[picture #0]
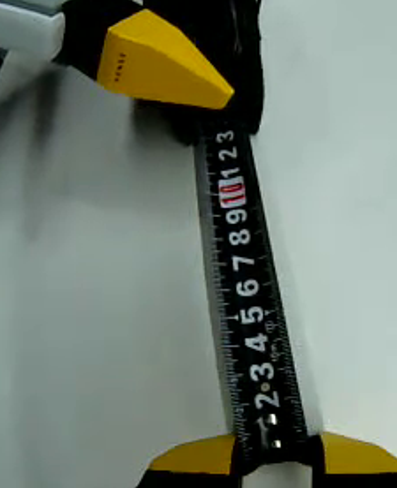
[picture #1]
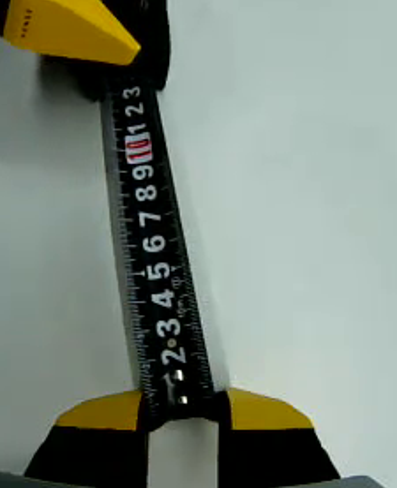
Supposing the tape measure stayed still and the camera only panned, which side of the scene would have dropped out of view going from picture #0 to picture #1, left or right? left
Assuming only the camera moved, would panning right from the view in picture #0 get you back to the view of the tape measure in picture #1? yes
